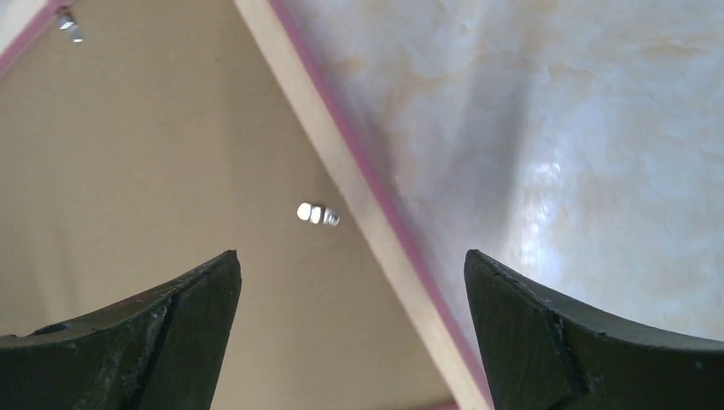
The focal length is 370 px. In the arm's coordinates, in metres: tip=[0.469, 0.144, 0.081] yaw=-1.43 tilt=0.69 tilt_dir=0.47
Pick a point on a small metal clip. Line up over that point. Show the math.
Small metal clip: at (67, 20)
Spot straight below the gripper: (381, 222)
Offset right in the image ≈ -0.192 m
Offset up in the image ≈ 0.112 m
Image right, in the arm's axes = (cos(yaw), sin(yaw)) = (cos(-1.43), sin(-1.43)) = (0.140, -0.990)
Image up, in the arm's axes = (-sin(yaw), cos(yaw)) = (0.990, 0.140)
Move = offset right × image right + offset up × image up = -0.192 × (0.140, -0.990) + 0.112 × (0.990, 0.140) = (0.084, 0.206) m
Target = tip + move = (0.469, 0.144) + (0.084, 0.206) = (0.553, 0.350) m
Distance to move = √(0.084² + 0.206²) = 0.222 m
Lined up already (within 0.02 m)? 0.222 ≥ 0.02, so no
